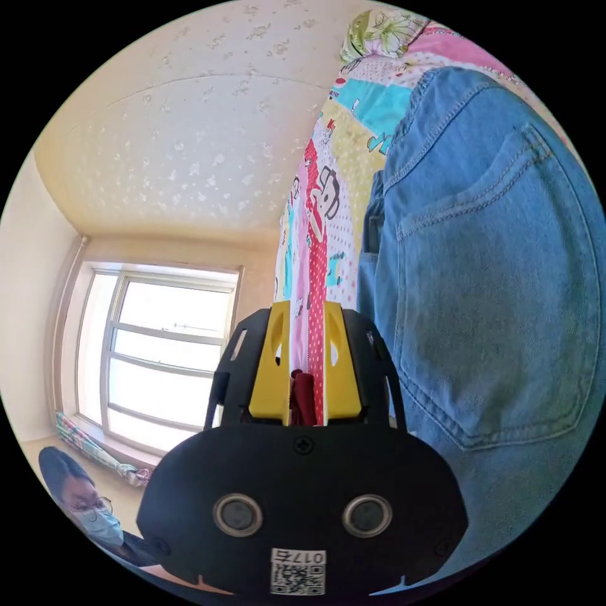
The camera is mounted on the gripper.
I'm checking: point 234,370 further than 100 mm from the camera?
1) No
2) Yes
1)
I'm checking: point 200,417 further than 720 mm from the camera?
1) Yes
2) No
1)
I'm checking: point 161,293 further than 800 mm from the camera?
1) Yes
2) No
1)
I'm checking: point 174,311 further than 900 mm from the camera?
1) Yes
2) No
1)
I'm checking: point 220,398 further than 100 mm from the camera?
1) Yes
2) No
2)
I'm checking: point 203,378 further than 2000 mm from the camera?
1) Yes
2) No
2)
